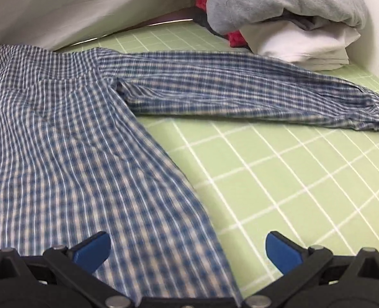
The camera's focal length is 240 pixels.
Q1. Point x=234, y=8 vs the green gridded sheet at x=313, y=195: how much deeper into the scene is the first?
1) 6.1 cm
2) 3.9 cm
3) 9.8 cm
A1. 3) 9.8 cm

Q2. So how far away from us is the blue-and-white checked shirt at x=34, y=150 in this picture?
1) 35.8 cm
2) 60.3 cm
3) 21.2 cm
A2. 3) 21.2 cm

Q3. Camera-to-point x=298, y=173 range?
1) 11.8 cm
2) 21.1 cm
3) 6.6 cm
4) 3.7 cm
A3. 2) 21.1 cm

Q4. Give an estimate of the distance between the blue-and-white checked shirt at x=34, y=150 and the green gridded sheet at x=313, y=195.
1) 111.4 cm
2) 27.8 cm
3) 55.7 cm
4) 222.9 cm
A4. 2) 27.8 cm

Q5. Depth ordering question: point x=210, y=126 in front of point x=372, y=224 relative to the camera?
1) Yes
2) No
A5. 2) No

